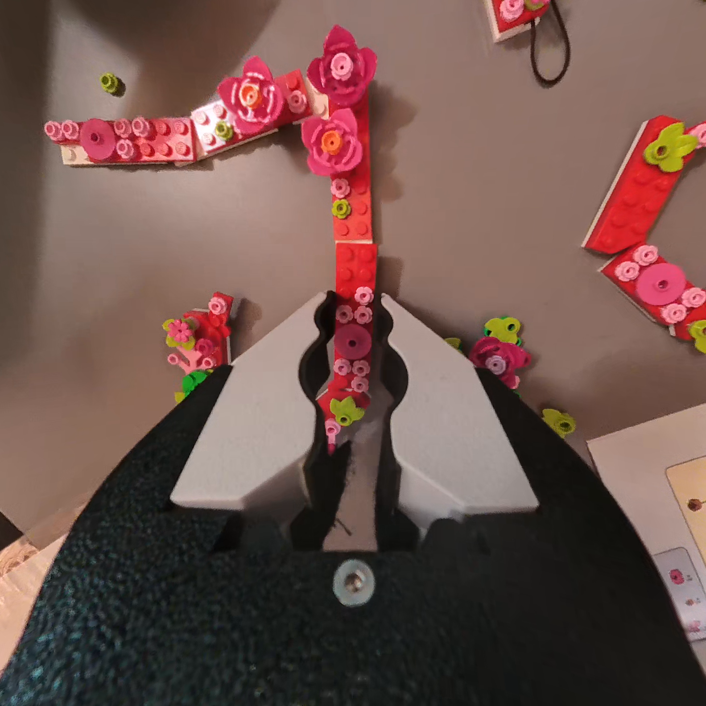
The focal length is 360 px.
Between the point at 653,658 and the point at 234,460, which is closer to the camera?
the point at 653,658

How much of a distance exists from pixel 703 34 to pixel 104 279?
26.5cm

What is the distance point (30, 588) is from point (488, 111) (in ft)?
1.163

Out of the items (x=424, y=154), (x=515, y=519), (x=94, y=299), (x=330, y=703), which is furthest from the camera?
(x=94, y=299)

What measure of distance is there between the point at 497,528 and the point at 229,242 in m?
0.151

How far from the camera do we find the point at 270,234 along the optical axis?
15.9 cm

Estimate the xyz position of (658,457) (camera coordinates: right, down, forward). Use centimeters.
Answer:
(13.9, 4.7, 16.8)

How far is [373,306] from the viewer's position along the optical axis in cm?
15.5

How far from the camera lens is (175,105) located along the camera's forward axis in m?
0.148

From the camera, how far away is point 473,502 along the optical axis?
0.215 feet

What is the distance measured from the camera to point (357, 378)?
161mm

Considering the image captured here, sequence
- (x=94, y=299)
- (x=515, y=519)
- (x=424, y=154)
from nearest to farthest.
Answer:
(x=515, y=519)
(x=424, y=154)
(x=94, y=299)

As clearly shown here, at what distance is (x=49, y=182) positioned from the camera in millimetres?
161

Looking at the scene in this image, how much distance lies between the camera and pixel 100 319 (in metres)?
0.177

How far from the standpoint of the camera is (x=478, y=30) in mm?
131

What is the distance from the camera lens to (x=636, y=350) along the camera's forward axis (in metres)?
0.158

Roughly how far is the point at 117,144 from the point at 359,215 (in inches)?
4.10

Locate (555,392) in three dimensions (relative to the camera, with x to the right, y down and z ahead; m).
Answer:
(0.092, 0.017, 0.166)

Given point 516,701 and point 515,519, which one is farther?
point 515,519

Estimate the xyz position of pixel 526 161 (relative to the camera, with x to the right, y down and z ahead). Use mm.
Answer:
(70, -78, 141)

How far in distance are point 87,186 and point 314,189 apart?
106mm

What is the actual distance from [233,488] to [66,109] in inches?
7.45
